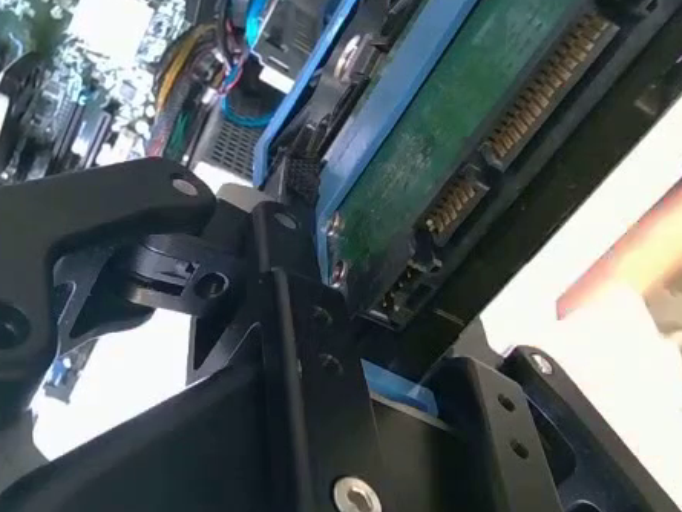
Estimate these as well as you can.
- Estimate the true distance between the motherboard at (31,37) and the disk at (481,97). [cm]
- 40.4 centimetres
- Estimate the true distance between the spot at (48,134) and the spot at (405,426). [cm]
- 43.3 centimetres
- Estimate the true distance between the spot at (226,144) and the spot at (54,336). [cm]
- 27.3 centimetres
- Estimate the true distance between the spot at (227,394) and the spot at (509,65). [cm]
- 6.4 centimetres
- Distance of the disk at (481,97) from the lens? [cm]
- 9.7 centimetres
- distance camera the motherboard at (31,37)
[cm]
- 40.1 centimetres
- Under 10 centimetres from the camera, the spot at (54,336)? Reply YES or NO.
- YES
